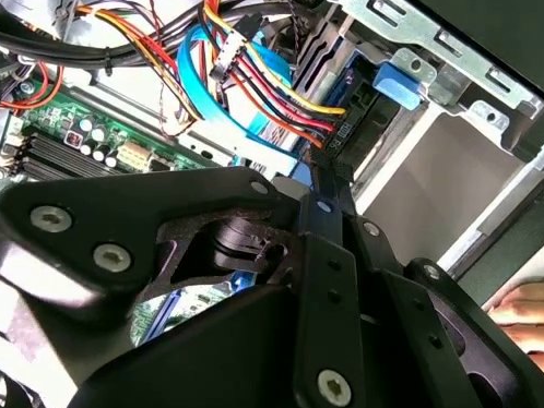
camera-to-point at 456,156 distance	238 mm
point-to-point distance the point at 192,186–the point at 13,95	264 mm
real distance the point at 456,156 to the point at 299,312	194 mm
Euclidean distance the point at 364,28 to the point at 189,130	172 mm
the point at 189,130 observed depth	313 mm
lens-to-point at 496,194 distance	168 mm
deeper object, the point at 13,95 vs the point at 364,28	The point at 13,95
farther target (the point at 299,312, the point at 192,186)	The point at 192,186
